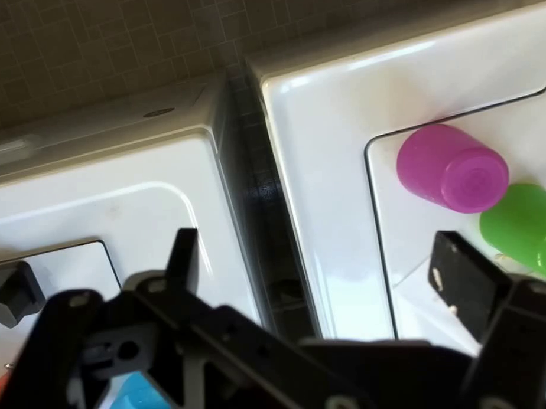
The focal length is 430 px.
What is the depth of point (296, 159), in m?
0.433
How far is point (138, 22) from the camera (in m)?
1.276
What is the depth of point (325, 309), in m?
0.496
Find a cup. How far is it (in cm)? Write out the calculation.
Pixel: (452, 170)
Edges: (402, 144), (503, 195)
Size in pixels = √((503 − 402)² + (195 − 144)²) = 113 px
Physical size ≈ 10.0 cm
Distance from the camera = focal length × physical size / size in pixels = 430 × 10.0 / 113 = 38.1 cm
